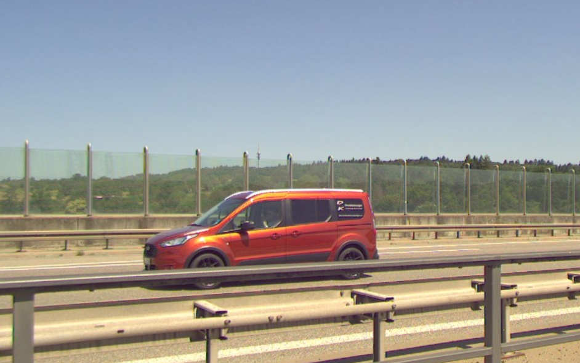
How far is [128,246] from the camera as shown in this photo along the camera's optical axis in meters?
21.1

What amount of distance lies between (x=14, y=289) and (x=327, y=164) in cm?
1761

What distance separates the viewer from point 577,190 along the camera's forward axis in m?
34.0

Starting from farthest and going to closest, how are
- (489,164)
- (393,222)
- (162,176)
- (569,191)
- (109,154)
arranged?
(162,176) → (569,191) → (489,164) → (109,154) → (393,222)

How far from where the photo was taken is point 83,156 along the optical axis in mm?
22309

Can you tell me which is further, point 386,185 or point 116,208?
point 116,208

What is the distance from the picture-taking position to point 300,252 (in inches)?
476

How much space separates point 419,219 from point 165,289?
18.8ft

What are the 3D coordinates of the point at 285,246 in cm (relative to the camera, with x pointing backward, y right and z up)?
(-1192, -6, -122)

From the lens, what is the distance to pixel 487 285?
5.41m

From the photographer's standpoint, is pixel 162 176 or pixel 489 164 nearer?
pixel 489 164

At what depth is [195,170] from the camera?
2419 centimetres

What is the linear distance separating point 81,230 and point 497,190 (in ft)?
66.9

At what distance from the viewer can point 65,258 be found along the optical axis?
1760 cm

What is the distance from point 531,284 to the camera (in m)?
5.25

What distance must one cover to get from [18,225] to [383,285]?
15.0 metres

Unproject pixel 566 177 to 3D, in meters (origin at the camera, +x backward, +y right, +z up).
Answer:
(-33.85, 15.97, 0.23)

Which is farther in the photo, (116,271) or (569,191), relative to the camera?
(569,191)

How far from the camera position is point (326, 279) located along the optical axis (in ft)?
37.8

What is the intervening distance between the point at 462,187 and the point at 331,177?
7.90m

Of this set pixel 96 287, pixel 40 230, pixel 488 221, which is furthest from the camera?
pixel 488 221

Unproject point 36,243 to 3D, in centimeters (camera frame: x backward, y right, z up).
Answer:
(-2115, -847, -200)

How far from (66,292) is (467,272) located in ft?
25.5
